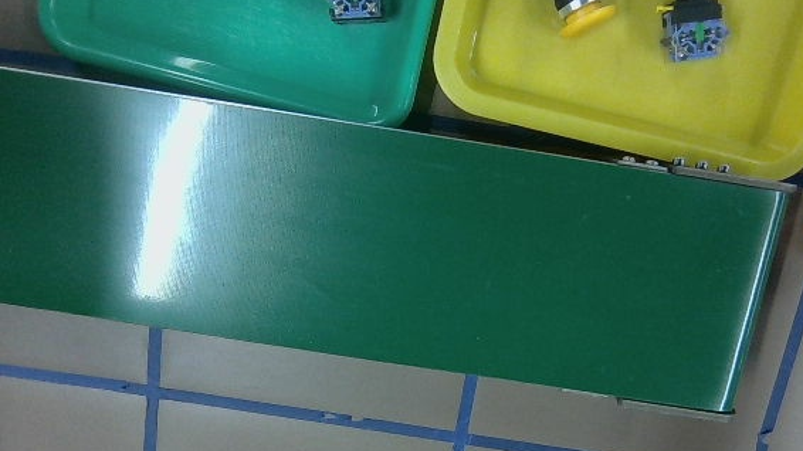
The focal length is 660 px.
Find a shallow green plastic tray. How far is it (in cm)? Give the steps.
Pixel: (203, 20)
Opposite edges: (47, 35), (427, 35)
Span in the image = 427 - 47 = 380 px
Actual span ≈ 24.9 cm
Depth = focal length · actual span / span in the image = 660 · 24.9 / 380 = 43.2 cm
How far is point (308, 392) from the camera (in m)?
0.517
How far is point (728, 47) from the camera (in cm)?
45.0
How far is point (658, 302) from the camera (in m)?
0.421
